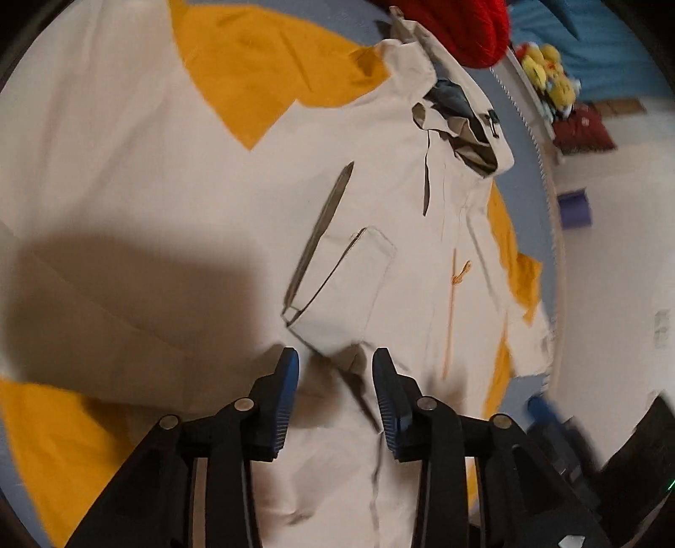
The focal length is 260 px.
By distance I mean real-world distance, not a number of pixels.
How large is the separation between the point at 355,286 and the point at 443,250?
0.411 feet

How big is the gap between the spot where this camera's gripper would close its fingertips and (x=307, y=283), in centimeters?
4.7

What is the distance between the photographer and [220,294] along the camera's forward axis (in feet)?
0.40

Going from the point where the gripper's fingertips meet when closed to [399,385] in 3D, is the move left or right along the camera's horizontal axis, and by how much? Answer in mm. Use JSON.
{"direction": "right", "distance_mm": 24}

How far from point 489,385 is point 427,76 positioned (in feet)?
1.35

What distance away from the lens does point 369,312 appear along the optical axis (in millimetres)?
182

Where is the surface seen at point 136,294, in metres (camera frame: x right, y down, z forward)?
(-0.089, 0.003, 0.092)

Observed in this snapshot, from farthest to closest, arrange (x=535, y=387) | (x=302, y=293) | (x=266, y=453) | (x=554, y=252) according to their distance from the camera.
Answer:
(x=554, y=252) → (x=535, y=387) → (x=302, y=293) → (x=266, y=453)

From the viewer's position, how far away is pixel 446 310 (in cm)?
24.8

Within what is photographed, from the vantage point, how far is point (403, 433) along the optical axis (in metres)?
0.07

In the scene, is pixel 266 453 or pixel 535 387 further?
pixel 535 387

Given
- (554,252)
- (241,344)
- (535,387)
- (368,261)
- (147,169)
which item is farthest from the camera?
(554,252)

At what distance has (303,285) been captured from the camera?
15.4 cm

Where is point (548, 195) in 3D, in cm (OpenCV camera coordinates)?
(94.2, -40.3, 81.6)

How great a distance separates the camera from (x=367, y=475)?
0.569 feet

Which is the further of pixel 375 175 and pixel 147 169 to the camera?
pixel 375 175

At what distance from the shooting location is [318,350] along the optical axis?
15.9cm

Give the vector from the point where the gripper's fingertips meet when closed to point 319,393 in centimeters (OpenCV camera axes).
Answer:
(-1.0, 3.5, 2.8)

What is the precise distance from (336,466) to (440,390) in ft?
0.44

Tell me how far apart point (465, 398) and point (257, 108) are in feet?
1.15

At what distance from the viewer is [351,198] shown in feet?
0.58

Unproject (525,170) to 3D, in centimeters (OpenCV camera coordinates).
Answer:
(58.7, -36.1, 59.3)

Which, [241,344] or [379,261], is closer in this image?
[241,344]

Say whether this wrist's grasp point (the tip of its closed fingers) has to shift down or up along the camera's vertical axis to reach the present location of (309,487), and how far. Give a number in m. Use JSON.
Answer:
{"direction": "down", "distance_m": 0.105}

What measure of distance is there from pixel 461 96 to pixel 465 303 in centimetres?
26.0

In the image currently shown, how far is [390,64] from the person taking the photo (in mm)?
174
